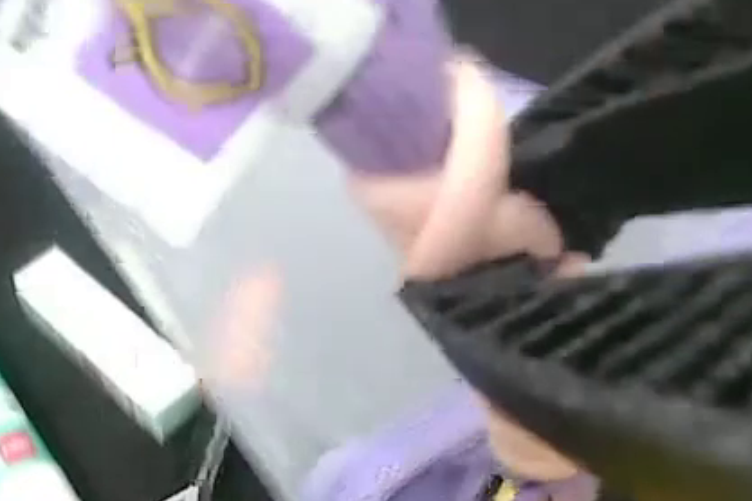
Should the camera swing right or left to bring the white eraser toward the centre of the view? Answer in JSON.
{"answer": "left"}
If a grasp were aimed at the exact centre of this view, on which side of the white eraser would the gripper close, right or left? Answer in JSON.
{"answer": "right"}
